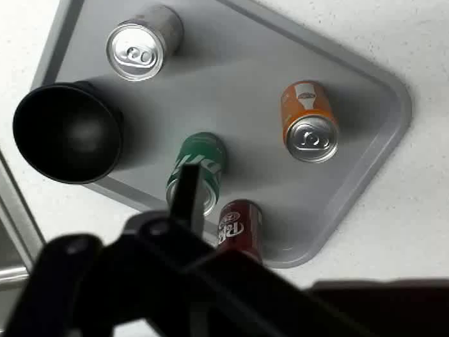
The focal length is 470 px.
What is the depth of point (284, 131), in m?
0.467
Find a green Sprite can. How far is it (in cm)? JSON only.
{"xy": [201, 149], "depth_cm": 53.1}
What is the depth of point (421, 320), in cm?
8.4
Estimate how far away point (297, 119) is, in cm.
45.5
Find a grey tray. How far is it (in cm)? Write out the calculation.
Location: (246, 53)
Edges: (50, 31), (361, 192)
Span in pixels = √((361 - 50)² + (192 - 31)²) = 350 px
Actual span ≈ 41.4 cm
Depth = focal length · actual span / span in pixels = 470 · 41.4 / 350 = 55.6 cm
